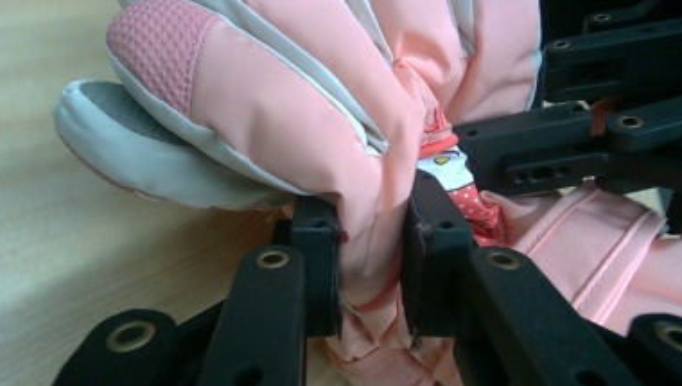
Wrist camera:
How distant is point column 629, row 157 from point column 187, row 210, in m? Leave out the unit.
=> 0.137
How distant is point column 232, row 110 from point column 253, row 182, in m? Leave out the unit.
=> 0.018
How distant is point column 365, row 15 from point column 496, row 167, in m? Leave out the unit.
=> 0.047
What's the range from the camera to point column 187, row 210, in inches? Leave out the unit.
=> 5.7
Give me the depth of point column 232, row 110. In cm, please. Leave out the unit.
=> 6.9
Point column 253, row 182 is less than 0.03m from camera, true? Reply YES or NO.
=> NO
